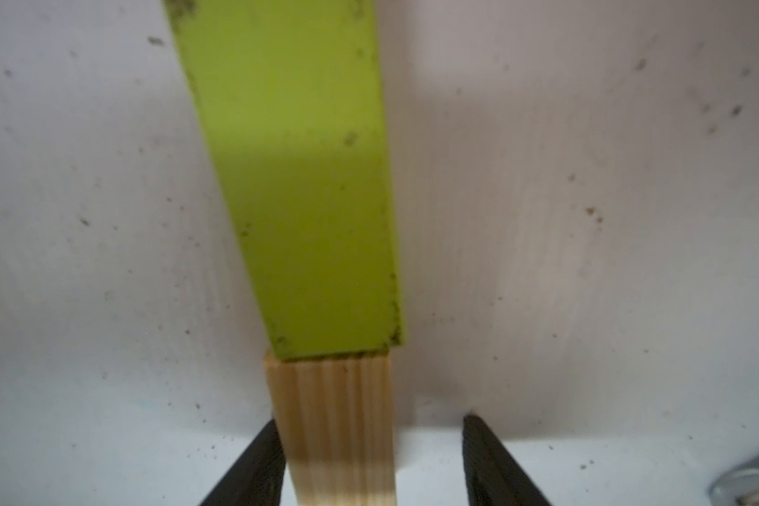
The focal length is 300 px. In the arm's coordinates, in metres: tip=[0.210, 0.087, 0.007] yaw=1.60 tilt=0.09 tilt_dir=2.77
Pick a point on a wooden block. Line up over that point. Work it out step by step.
Wooden block: at (333, 393)
Going straight down, the gripper lands at: (371, 440)
Offset right in the picture ~ -0.009 m
Offset up in the picture ~ 0.031 m
Picture right, in the arm's axes = (cos(yaw), sin(yaw)) = (cos(1.60), sin(1.60)) = (-0.029, 1.000)
Picture up, in the arm's axes = (-sin(yaw), cos(yaw)) = (-1.000, -0.029)
Move = offset right * picture right + offset up * picture up = -0.009 * (-0.029, 1.000) + 0.031 * (-1.000, -0.029) = (-0.031, -0.010) m
New position = tip + move = (0.210, 0.087) + (-0.031, -0.010) = (0.179, 0.077) m
Length of the move = sqrt((-0.031)**2 + (-0.010)**2) = 0.033 m
Lined up before moving (within 0.02 m)? 0.033 >= 0.02, so no
